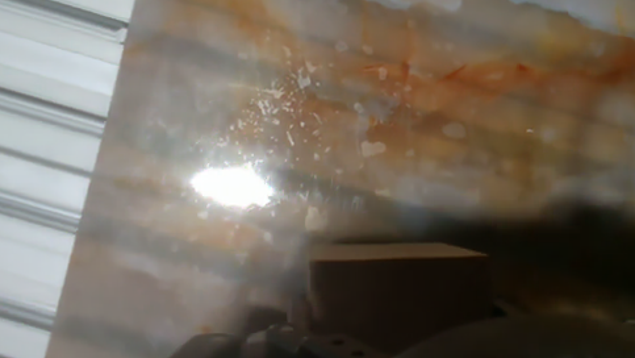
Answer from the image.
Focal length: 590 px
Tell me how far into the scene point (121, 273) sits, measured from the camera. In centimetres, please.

26.9 cm

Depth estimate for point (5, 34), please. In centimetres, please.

26.8 cm

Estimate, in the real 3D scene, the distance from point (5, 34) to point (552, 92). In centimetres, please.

25.6 cm

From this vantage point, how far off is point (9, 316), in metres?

0.265 m

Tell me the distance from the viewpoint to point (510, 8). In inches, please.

11.3 in

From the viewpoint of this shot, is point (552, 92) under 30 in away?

Yes

